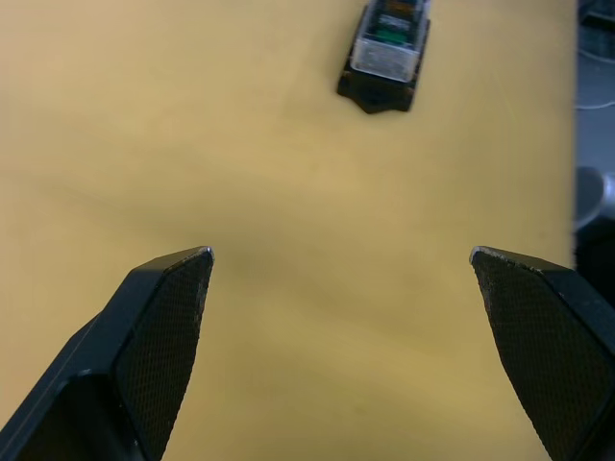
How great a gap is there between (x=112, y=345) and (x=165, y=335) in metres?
0.014

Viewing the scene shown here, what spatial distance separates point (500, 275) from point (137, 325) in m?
0.080

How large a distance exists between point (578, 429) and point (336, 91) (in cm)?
24.6

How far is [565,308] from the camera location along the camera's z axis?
6.6 centimetres

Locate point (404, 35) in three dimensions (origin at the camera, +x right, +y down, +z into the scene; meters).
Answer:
(0.064, -0.124, 0.242)

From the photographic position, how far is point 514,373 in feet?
0.270

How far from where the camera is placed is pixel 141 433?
63 mm

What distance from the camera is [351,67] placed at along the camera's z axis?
24.5 centimetres

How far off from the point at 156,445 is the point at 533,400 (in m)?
0.074

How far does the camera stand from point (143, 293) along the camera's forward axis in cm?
6.8

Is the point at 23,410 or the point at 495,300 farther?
the point at 495,300

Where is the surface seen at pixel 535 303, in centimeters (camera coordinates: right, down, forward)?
(4.6, 1.6, 7.5)

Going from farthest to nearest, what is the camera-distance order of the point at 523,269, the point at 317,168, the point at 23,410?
the point at 317,168 → the point at 523,269 → the point at 23,410

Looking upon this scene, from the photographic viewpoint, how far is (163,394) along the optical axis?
7.0 centimetres

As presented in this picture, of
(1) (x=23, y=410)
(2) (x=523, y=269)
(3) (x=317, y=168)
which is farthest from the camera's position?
(3) (x=317, y=168)

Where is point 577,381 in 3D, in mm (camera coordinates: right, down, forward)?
(47, 27, 63)

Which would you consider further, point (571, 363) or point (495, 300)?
point (495, 300)

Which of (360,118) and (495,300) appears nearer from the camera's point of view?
(495,300)

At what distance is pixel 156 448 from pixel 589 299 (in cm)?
8.4

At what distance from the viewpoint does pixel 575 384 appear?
0.063 metres

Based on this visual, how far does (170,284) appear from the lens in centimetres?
7.4

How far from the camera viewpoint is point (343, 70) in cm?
25.3

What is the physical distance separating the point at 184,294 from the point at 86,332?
0.024m
